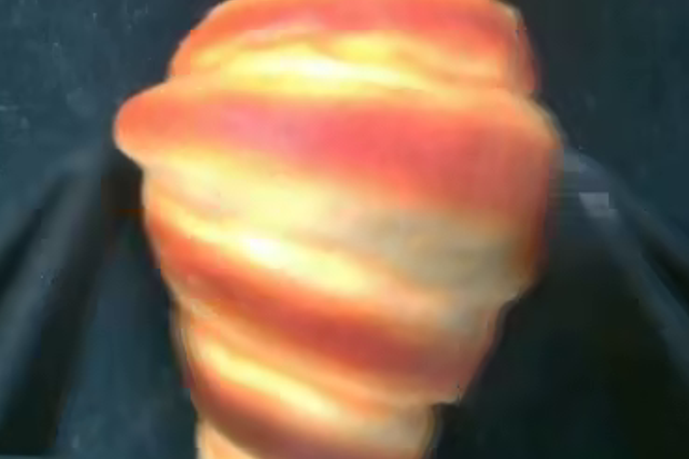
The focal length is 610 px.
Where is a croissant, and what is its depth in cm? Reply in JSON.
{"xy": [340, 139], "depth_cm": 8.5}
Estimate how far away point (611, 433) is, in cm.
13.8
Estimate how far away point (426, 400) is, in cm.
10.1
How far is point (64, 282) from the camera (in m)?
0.090
